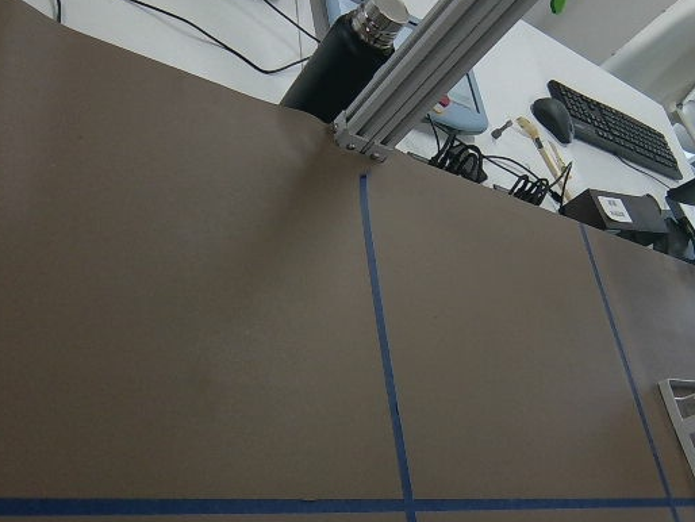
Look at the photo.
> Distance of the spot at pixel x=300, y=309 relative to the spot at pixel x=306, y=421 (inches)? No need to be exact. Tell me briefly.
Roughly 4 in in a straight line.
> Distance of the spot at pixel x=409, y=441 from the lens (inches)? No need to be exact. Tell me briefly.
Maybe 21 in.
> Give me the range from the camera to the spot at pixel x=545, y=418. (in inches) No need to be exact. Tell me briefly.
Estimated at 26 in.
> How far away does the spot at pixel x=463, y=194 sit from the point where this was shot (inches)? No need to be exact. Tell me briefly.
Maybe 31 in.
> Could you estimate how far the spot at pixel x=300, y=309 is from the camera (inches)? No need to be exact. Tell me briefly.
Estimated at 22 in.
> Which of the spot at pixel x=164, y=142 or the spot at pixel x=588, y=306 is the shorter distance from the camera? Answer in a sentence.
Pretty sure it's the spot at pixel x=164, y=142.
